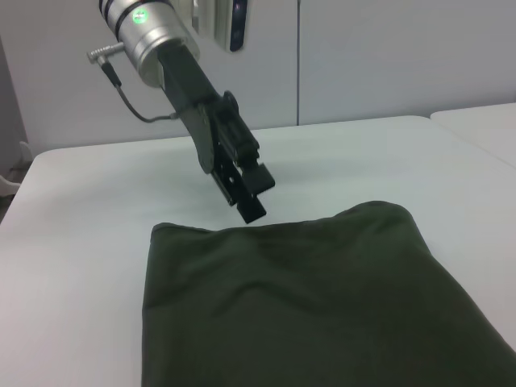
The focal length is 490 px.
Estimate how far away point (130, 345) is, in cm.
35.5
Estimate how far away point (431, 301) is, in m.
0.381
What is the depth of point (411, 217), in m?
0.489
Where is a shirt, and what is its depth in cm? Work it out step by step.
Position in the image: (314, 306)
Edge pixels: (144, 293), (467, 293)
Apparent size = 467 - 144 = 323 px
True size ≈ 25.6 cm
Distance = focal length * true size / apparent size = 490 * 25.6 / 323 = 38.8 cm
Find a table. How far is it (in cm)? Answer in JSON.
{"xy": [81, 210], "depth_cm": 54.6}
